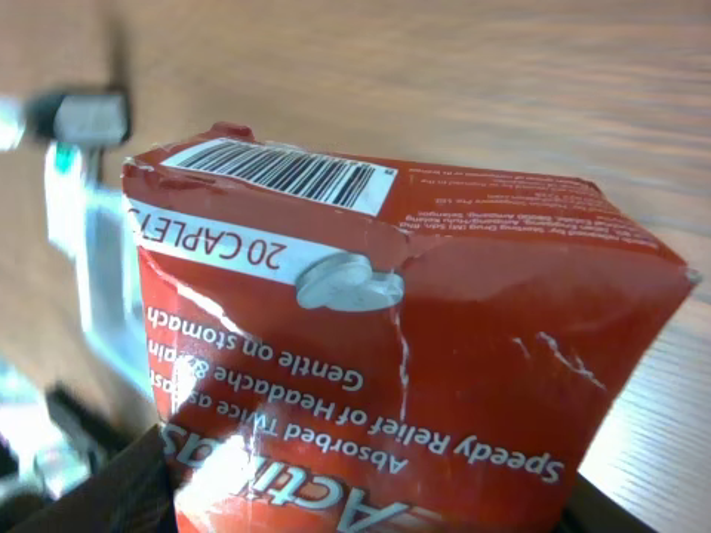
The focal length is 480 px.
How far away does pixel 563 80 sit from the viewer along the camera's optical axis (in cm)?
22.5

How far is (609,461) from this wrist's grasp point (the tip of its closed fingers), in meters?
0.232

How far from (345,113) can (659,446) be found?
0.251 metres

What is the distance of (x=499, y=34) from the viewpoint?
0.234 meters

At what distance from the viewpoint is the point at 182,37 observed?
1.161 feet

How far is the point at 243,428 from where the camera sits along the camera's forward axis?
64 millimetres

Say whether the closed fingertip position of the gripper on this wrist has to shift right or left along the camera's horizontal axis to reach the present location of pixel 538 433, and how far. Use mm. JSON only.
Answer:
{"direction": "right", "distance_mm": 26}

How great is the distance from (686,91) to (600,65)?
36 millimetres

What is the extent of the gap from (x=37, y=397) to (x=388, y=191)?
89.2cm

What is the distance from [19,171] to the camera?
57.0cm

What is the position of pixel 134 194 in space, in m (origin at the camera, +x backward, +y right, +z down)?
(-0.063, -0.030, -0.010)

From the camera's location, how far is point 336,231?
6.0 cm

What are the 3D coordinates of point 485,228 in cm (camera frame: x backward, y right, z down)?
(-6.1, 1.6, -0.5)

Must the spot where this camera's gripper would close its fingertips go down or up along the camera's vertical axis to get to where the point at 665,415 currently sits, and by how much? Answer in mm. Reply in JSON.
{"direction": "down", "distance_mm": 40}

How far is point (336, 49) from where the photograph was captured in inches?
11.27

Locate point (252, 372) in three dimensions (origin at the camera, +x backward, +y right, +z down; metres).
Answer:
(-0.062, -0.013, 0.014)

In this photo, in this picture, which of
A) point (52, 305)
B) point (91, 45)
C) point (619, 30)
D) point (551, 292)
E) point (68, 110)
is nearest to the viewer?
point (551, 292)

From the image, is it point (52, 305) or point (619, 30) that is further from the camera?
point (52, 305)

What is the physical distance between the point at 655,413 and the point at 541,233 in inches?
9.29

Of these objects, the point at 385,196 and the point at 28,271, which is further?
the point at 28,271

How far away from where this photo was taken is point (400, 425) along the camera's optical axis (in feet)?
0.203

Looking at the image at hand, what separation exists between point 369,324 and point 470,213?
0.021 m

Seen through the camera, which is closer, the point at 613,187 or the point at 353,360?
the point at 353,360

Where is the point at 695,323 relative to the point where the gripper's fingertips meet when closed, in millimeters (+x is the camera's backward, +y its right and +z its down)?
(-129, 159, -8)

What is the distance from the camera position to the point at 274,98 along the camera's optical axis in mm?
323

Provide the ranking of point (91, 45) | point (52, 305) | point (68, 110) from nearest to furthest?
point (68, 110) < point (91, 45) < point (52, 305)
